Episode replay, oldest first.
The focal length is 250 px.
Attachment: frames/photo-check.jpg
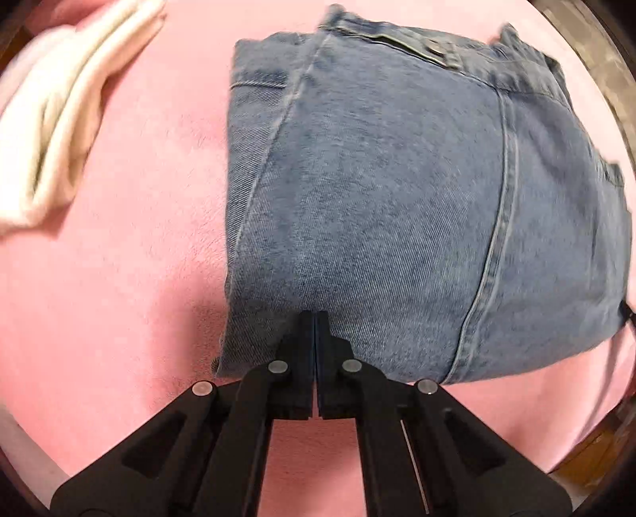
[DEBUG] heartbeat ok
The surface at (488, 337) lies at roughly 14.9 cm from the camera.
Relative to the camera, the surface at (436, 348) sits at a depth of 14.5 cm.
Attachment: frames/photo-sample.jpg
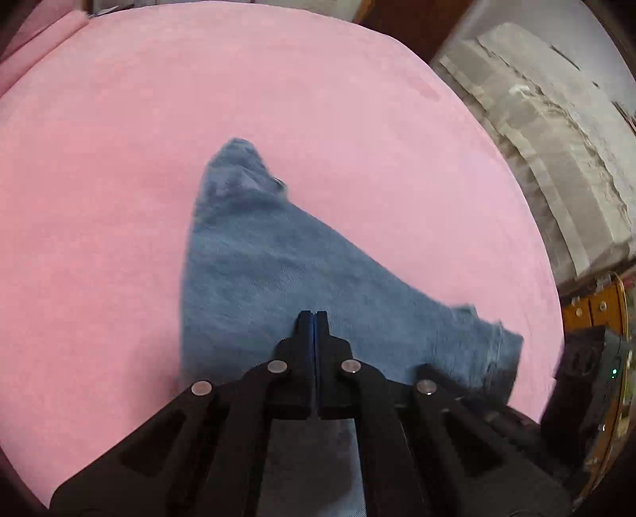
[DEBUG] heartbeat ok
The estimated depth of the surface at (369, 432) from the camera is 5.1 cm.
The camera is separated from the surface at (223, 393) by 6.9 cm.
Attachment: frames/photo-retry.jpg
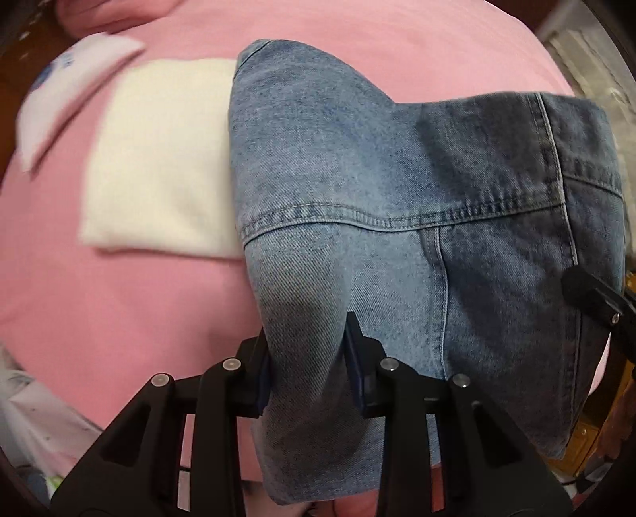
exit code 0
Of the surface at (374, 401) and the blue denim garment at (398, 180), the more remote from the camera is the blue denim garment at (398, 180).
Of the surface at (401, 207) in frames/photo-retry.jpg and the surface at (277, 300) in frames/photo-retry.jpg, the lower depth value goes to the surface at (277, 300) in frames/photo-retry.jpg.
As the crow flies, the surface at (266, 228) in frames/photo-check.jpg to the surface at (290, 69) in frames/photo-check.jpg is 12.8 cm.
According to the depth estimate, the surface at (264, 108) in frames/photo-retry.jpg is 12.6 cm from the camera.
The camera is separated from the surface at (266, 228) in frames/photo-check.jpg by 13.8 cm.
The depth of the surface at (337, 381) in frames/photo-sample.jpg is 7.6 cm.
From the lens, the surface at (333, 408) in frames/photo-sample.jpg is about 6.6 cm away.
